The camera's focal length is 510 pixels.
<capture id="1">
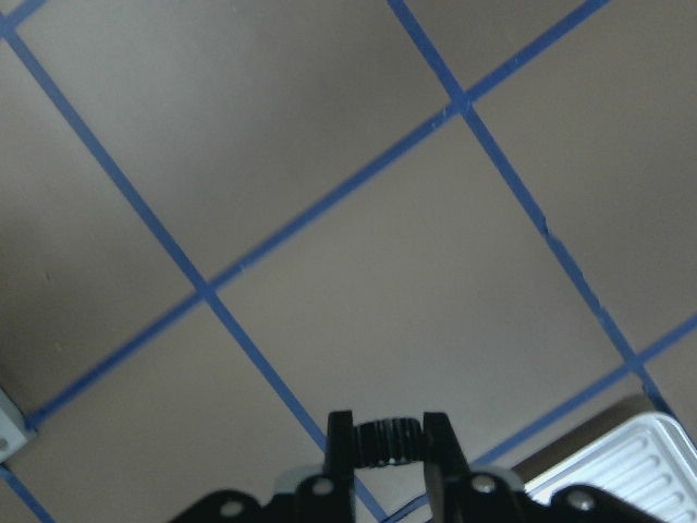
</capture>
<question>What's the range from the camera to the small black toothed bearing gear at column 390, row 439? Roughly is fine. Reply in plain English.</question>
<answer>It's roughly 151 millimetres from the lens.</answer>
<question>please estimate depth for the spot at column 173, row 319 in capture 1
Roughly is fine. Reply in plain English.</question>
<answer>I'd say 402 millimetres.</answer>
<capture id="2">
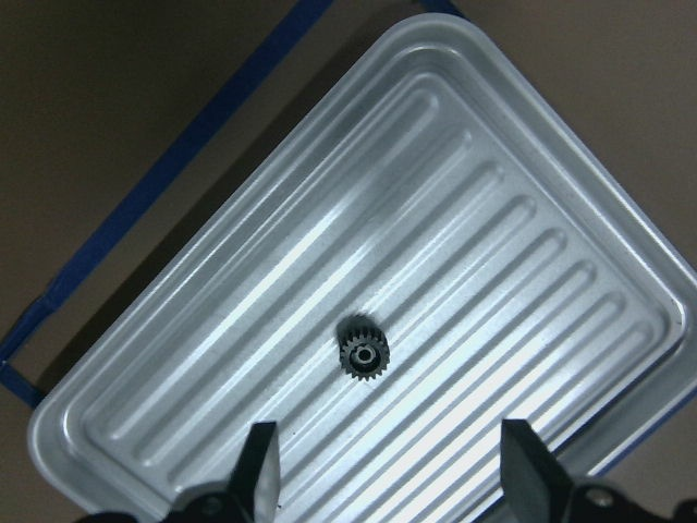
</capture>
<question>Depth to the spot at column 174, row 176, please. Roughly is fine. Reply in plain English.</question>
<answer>Estimated at 211 millimetres.</answer>
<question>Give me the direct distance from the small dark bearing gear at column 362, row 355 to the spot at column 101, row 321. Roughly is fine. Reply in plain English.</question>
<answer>116 millimetres or so.</answer>
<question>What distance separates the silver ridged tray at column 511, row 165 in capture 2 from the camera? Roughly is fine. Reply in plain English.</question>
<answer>I'd say 213 millimetres.</answer>
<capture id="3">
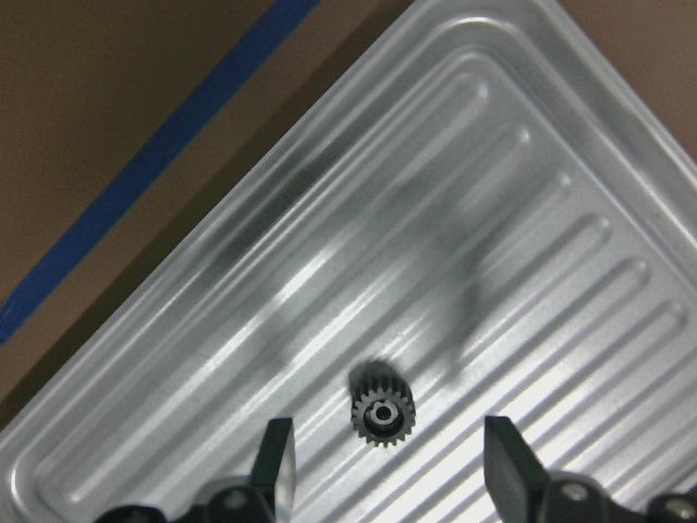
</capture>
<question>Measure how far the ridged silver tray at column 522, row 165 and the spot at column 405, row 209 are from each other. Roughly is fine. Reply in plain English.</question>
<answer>Close to 40 millimetres.</answer>
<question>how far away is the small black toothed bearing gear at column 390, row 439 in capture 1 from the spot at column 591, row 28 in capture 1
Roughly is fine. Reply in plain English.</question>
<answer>My estimate is 340 millimetres.</answer>
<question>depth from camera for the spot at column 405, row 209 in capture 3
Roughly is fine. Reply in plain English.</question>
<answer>168 millimetres from the camera.</answer>
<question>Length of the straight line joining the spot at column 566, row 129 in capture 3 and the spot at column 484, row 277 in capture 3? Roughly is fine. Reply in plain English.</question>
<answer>approx 55 millimetres</answer>
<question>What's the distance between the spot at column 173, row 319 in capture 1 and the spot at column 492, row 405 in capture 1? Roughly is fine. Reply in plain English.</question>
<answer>The distance is about 263 millimetres.</answer>
